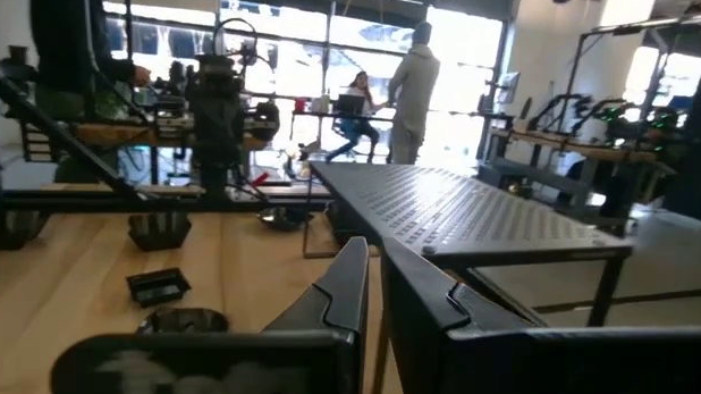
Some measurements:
distance camera the surface at <43, 341>
Give it in feet. No need to be exact.
~1 foot
Find out if the surface at <201, 128> is farther than 4 feet from the camera
Reply YES or NO.
NO
Distance from the surface at <472, 67> to the surface at <581, 144>? Give it in feet. No need to be exact.
~6 feet
The surface at <531, 114> is less than 6 feet from camera, true? Reply YES or NO.
NO
Need the closer of the surface at <472, 67> and the surface at <42, 306> to the camera.
the surface at <42, 306>
